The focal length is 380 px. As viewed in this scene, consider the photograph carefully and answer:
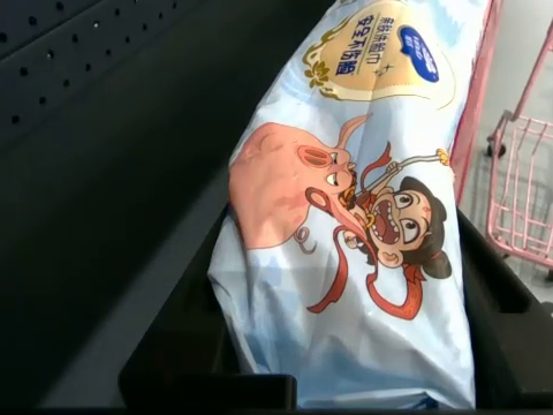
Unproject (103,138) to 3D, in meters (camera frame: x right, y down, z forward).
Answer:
(-0.137, -0.054, 0.314)

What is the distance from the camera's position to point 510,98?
179.0 cm

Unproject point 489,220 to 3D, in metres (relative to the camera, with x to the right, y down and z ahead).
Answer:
(0.775, 0.049, 1.321)

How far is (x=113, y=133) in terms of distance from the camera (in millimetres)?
318

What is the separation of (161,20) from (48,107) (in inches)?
5.86

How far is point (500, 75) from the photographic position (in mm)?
1896

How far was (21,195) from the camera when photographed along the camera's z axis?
0.914 feet

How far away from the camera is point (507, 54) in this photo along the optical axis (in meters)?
2.014

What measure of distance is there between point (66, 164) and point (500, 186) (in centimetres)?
158.3

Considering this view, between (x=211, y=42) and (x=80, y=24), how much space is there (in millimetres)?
121

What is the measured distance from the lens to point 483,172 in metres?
1.504

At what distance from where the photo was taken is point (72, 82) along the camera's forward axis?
32.7 centimetres

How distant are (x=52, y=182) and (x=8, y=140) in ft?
0.158

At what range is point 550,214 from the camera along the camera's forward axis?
1386 mm

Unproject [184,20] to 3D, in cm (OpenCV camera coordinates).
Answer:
(-9.7, -19.9, 41.6)

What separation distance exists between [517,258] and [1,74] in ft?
4.806

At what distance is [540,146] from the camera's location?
162.1 cm

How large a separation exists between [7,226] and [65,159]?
0.061m
